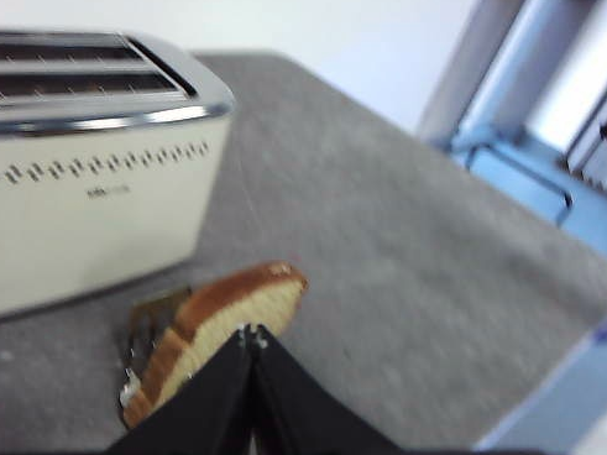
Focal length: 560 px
Which way would a fan aimed from the bread near (262,294) at the toaster near (46,162) push the air, left or right as seen by the camera?
=> Left
To guard the toaster near (46,162) against a sideways collision with the bread near (262,294), on which side of the toaster near (46,162) should a bumper go, left or right?
=> Right
